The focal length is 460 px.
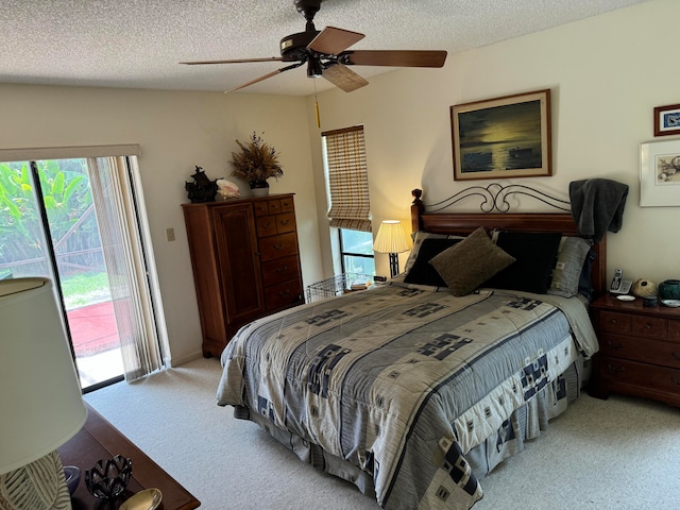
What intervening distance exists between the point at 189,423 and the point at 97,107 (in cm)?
269

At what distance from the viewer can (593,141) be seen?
3238 millimetres

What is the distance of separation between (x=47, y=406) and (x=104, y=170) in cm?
342

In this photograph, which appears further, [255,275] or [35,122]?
[255,275]

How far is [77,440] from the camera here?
5.75 ft

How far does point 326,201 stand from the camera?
5.34 metres

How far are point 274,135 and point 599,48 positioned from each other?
3.16 metres

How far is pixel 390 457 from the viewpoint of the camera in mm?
2002

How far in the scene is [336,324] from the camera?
2.91 m

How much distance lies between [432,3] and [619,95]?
1502 millimetres

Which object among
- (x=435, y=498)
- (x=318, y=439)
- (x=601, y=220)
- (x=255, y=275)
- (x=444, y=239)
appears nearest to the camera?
(x=435, y=498)

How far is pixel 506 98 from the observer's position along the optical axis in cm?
357

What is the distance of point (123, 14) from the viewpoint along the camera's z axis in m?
2.29

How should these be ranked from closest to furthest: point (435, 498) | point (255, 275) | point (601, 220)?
point (435, 498)
point (601, 220)
point (255, 275)

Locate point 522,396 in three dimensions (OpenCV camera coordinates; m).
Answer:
(0.98, 0.77, 2.46)

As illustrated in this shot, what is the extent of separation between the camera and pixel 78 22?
2.34 m

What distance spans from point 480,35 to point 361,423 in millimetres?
2815

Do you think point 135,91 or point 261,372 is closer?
point 261,372

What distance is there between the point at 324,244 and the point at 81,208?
262cm

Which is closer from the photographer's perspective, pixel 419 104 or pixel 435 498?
pixel 435 498

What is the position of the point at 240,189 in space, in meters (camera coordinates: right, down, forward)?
(-1.05, -0.69, 4.82)

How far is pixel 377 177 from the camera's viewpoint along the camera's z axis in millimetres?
4668

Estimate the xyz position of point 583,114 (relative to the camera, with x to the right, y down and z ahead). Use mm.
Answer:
(1744, -1007, 3254)
